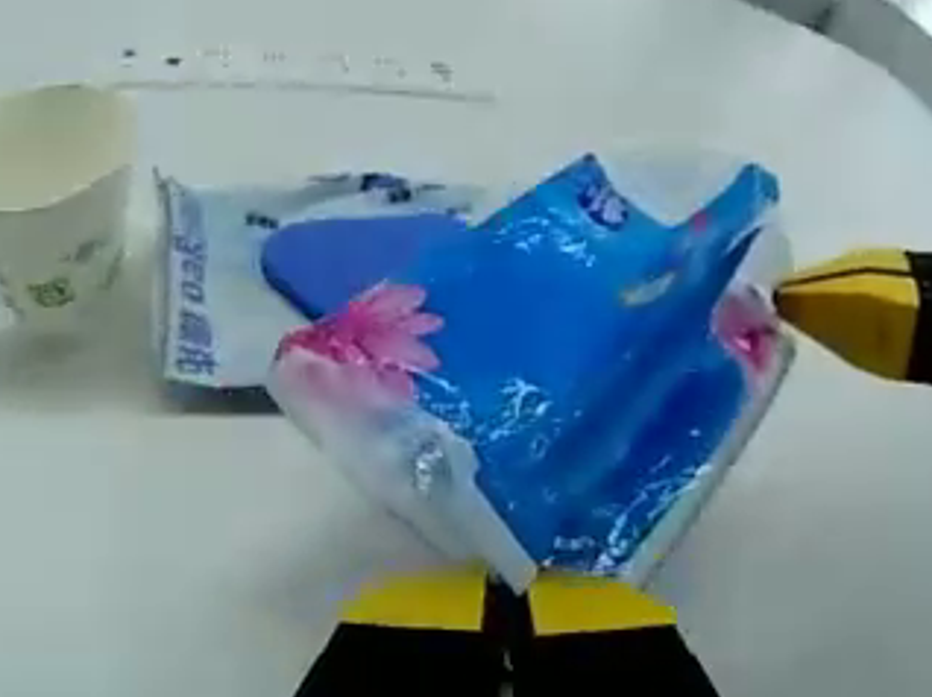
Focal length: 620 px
1. Measured from the camera, is the blue plastic pack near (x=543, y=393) farther or closer than the paper cup?
A) farther B) closer
B
2. Estimate the width of the blue plastic pack: is it above 2 inches?
A) No B) Yes
B
3. Vertically in the frame, which direction is the blue plastic pack from the paper cup: down or up?
A) up B) down
B
4. To bring the paper cup to the blue plastic pack, is the motion to the right or to the left in the image?
A) right B) left
A
